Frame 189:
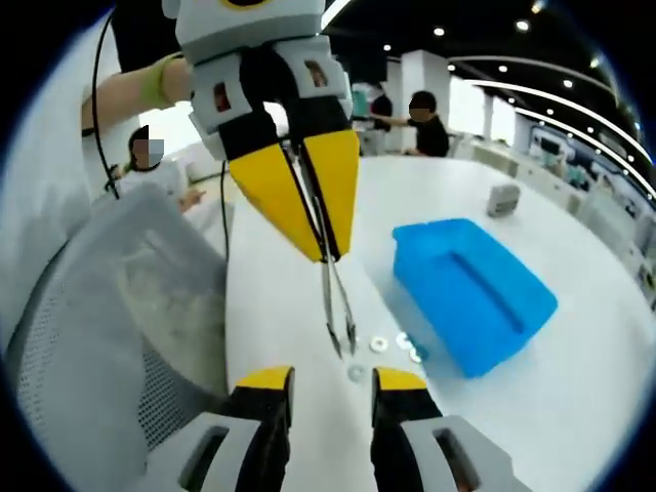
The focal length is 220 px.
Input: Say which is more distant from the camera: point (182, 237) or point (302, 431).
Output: Point (182, 237)
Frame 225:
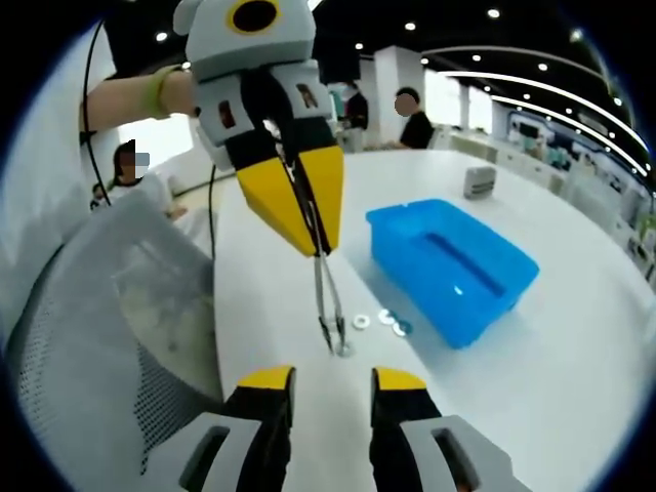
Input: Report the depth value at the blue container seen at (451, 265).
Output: 23 cm
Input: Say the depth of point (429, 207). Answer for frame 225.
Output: 26 cm
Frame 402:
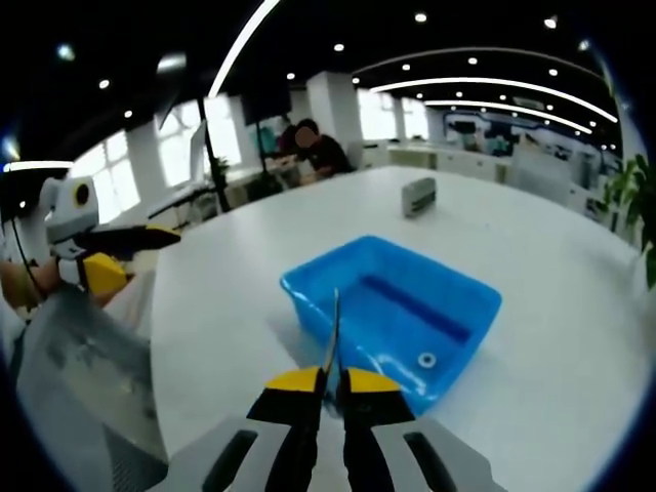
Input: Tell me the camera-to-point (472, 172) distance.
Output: 189 cm
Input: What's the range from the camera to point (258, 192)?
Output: 237 cm
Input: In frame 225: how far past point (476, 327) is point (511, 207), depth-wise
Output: 24 cm
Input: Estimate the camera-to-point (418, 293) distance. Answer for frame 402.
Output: 21 cm
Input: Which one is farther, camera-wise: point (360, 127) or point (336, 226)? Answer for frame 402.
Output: Point (360, 127)
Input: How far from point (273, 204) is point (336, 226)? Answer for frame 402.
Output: 32 cm
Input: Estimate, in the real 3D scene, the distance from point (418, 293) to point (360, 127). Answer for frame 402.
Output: 416 cm
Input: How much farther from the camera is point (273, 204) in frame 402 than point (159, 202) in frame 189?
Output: 46 cm
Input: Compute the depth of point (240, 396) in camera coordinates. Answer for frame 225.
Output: 7 cm
